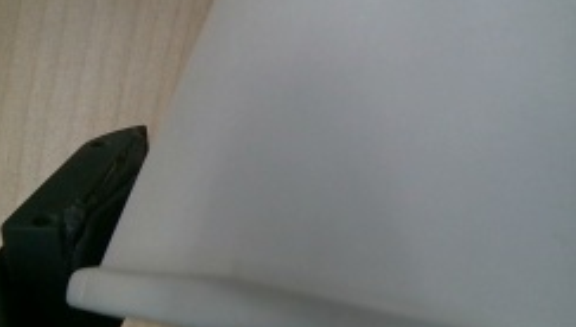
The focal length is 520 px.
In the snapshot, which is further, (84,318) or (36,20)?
(36,20)

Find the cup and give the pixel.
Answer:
(444, 105)

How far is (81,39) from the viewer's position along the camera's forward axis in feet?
0.509

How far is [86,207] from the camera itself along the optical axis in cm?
6.9

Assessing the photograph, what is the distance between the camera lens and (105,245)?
0.235 feet

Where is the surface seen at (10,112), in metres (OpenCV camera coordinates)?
(-0.083, -0.015, 0.152)

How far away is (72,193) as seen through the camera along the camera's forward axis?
0.071 m

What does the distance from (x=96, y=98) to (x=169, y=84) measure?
0.022m

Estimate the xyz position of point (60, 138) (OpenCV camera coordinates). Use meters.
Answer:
(-0.068, -0.007, 0.153)

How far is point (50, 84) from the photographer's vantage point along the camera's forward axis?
154mm

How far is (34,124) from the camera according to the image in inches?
6.00

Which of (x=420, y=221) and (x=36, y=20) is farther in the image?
(x=36, y=20)

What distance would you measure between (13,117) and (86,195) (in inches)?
3.92

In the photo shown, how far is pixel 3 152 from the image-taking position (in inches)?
5.95

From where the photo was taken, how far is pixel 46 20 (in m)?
0.154

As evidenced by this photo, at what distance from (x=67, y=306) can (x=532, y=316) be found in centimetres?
5.4
